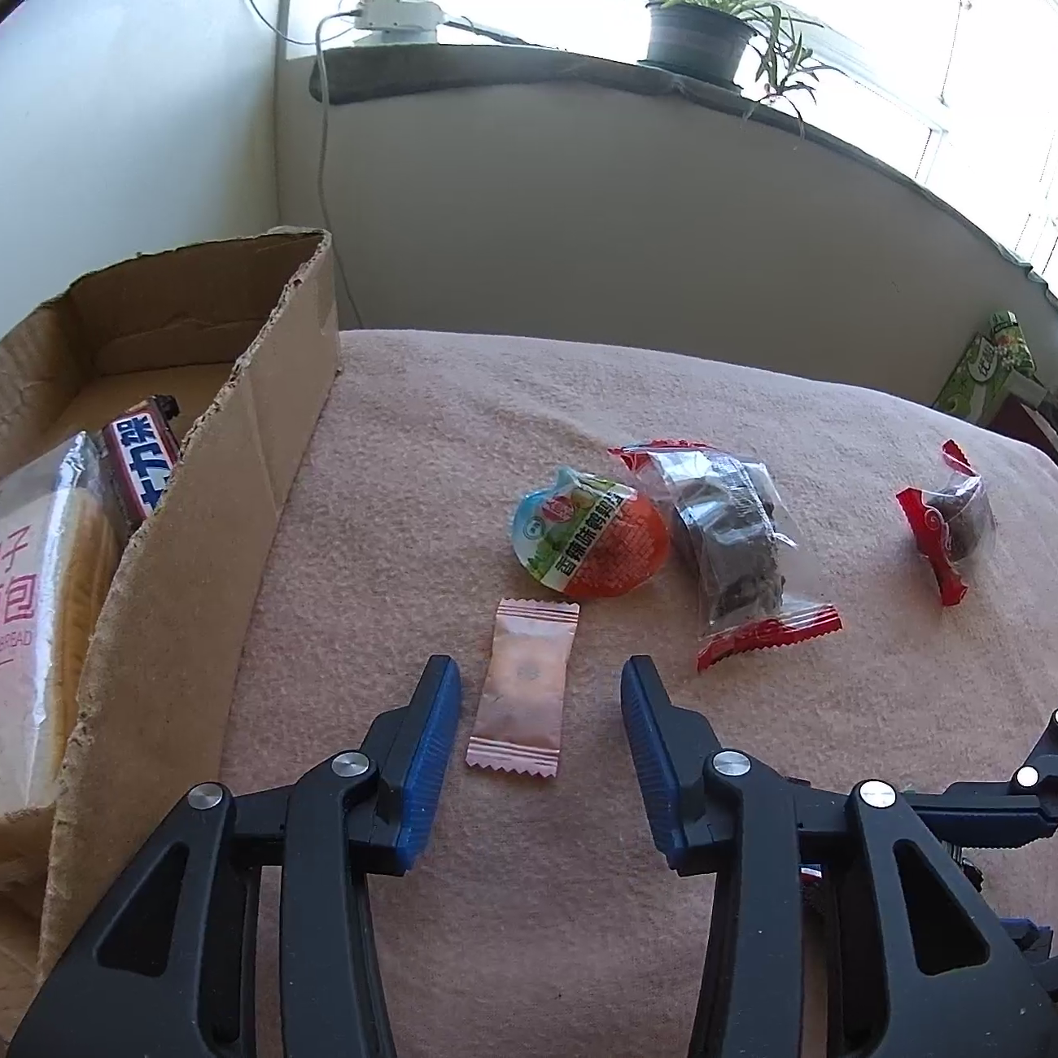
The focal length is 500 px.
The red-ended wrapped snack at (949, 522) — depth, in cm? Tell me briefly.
I'd say 15.6 cm.

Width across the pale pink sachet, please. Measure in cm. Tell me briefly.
2.0 cm, roughly.

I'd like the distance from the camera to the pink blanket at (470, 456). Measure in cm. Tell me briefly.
That's 17.3 cm.

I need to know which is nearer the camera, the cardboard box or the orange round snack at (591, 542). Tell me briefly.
The cardboard box is nearer the lens.

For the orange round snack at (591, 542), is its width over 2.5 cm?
Yes.

